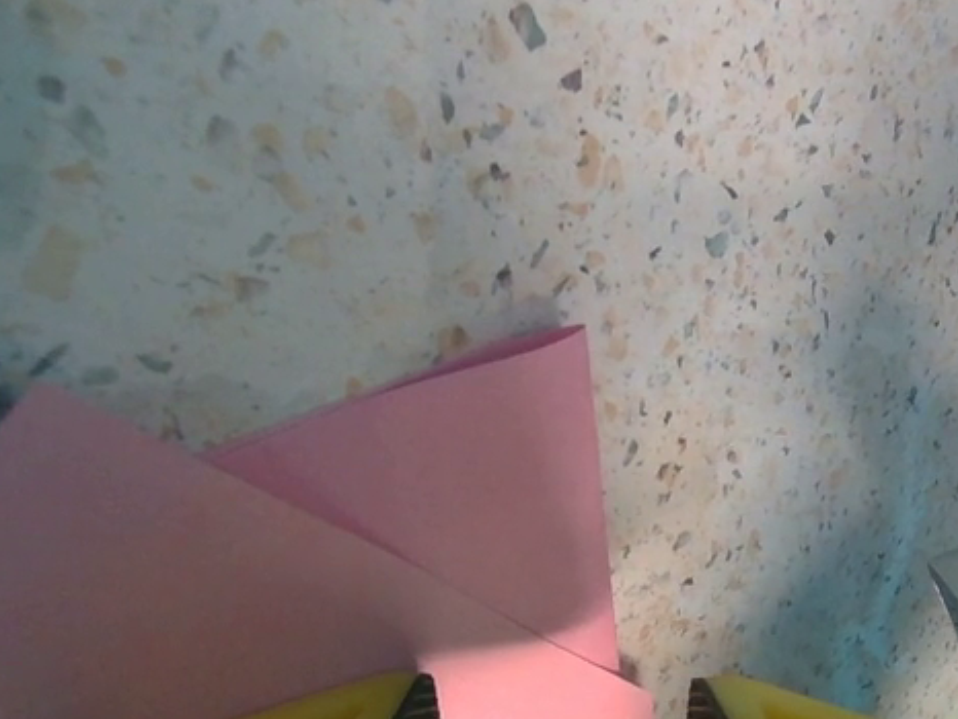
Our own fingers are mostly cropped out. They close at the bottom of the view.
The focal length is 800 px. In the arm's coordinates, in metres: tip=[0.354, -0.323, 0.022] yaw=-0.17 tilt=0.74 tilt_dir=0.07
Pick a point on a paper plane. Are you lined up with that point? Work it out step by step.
Paper plane: at (303, 563)
Where the gripper would land, going straight down: (500, 667)
Offset right in the picture ≈ -0.023 m
Offset up in the picture ≈ 0.023 m
Picture right, in the arm's axes = (cos(yaw), sin(yaw)) = (cos(-0.17), sin(-0.17)) = (0.986, -0.169)
Picture up, in the arm's axes = (-sin(yaw), cos(yaw)) = (0.169, 0.986)
Move = offset right × picture right + offset up × picture up = -0.023 × (0.986, -0.169) + 0.023 × (0.169, 0.986) = (-0.019, 0.027) m
New position = tip + move = (0.354, -0.323) + (-0.019, 0.027) = (0.335, -0.296) m
Distance to move = √((-0.019)² + 0.027²) = 0.033 m
Lined up (within 0.02 m)? 0.033 ≥ 0.02, so no
